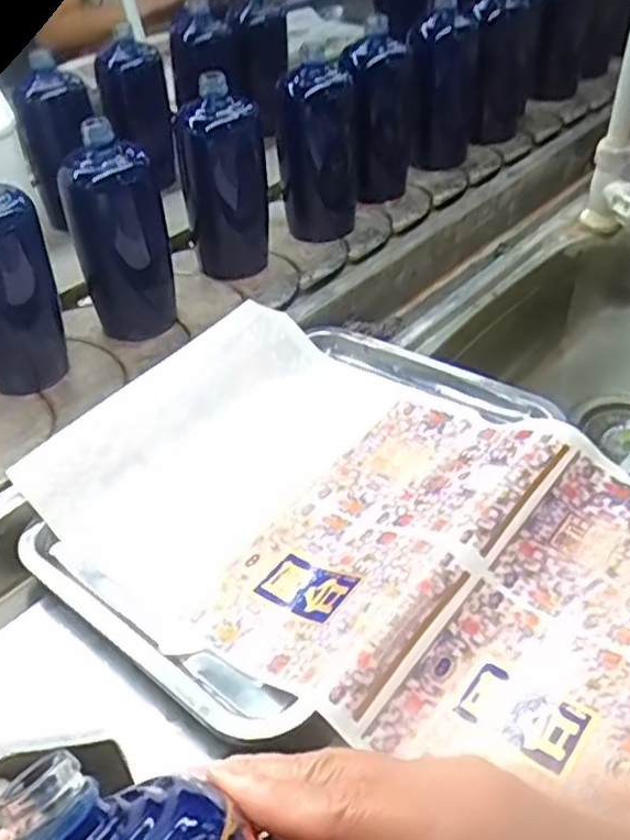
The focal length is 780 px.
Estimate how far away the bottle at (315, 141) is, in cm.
83.4
